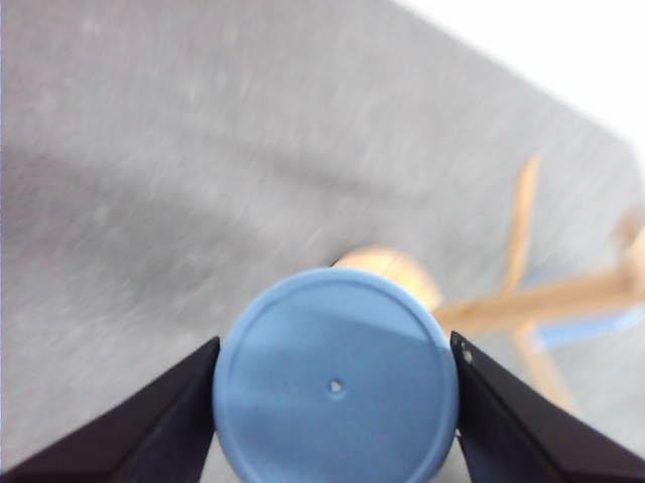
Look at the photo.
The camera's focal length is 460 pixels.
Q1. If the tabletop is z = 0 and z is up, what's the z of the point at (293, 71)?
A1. around 0 millimeters

